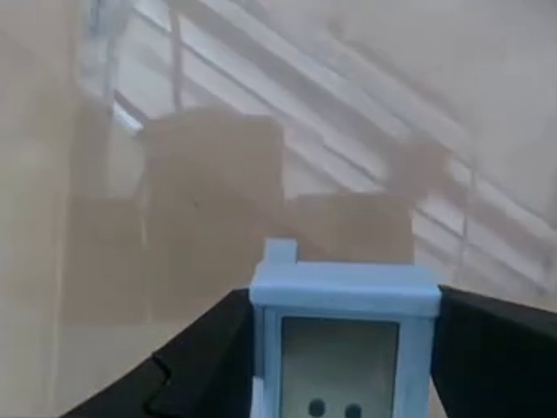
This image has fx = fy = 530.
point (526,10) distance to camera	160 millimeters
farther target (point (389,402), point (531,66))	point (531,66)
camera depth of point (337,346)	103 millimeters
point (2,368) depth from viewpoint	153 millimeters
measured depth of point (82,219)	152 millimeters
